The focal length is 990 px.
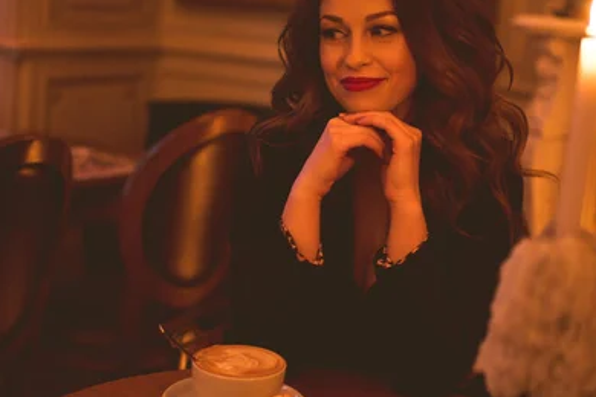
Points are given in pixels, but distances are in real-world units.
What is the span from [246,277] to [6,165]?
22.3 inches

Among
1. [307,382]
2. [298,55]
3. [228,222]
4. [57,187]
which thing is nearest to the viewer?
[307,382]

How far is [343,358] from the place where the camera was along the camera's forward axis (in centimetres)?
141

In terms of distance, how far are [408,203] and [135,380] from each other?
43 cm

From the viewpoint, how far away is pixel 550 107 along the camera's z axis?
2.88 metres

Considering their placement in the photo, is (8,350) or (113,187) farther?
(113,187)

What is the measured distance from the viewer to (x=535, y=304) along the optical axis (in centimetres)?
73

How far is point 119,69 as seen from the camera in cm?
398

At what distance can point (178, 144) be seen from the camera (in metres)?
2.10

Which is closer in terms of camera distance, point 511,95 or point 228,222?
point 228,222

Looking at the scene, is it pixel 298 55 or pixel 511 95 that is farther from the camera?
pixel 511 95

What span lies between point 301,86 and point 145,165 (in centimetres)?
62

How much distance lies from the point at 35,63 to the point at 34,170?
192cm

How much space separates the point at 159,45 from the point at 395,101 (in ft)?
9.34

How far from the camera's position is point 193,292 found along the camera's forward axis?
2.27 m

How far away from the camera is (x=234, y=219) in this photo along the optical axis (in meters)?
1.52

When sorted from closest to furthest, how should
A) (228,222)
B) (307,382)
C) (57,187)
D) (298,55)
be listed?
(307,382) < (298,55) < (57,187) < (228,222)

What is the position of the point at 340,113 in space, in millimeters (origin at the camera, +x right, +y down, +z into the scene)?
(64, -129, 1505)

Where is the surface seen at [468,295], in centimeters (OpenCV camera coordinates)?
(23, 13, 135)

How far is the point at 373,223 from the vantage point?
1467mm

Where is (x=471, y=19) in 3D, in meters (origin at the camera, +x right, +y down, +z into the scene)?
(0.26, -0.27, 1.51)

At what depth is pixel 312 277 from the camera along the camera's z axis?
140cm

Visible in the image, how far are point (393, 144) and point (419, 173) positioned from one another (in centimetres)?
13
